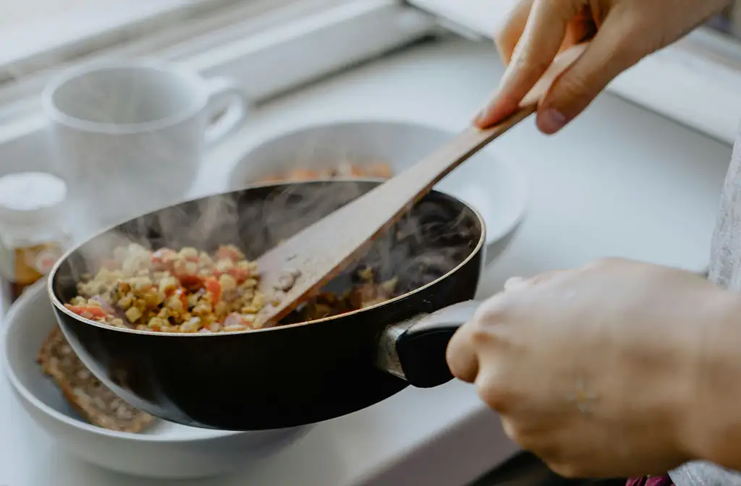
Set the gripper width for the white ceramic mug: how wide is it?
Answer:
Best guess: 9.6 cm.
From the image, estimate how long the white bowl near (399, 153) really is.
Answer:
My estimate is 18.3 cm.
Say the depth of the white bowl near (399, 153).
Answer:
Its depth is about 90.0 cm.
